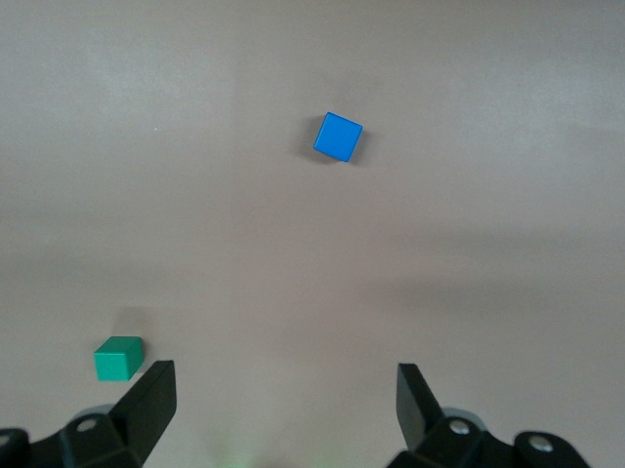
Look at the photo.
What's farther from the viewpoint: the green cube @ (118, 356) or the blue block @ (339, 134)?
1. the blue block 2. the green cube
2.
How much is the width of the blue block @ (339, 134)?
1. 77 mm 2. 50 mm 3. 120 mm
2.
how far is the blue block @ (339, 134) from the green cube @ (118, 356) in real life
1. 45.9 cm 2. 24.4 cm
1.
